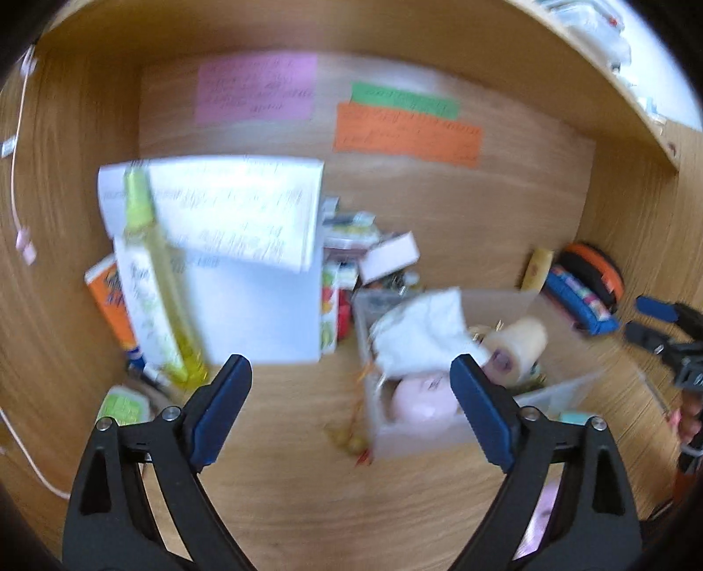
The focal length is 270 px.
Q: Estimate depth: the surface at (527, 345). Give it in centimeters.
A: 23 cm
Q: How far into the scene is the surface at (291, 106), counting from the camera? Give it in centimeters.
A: 25 cm
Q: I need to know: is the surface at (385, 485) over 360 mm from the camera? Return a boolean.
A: false
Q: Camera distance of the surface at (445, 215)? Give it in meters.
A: 0.37 m
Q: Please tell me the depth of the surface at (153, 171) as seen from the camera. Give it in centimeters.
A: 14 cm
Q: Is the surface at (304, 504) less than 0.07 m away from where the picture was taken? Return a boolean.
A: false
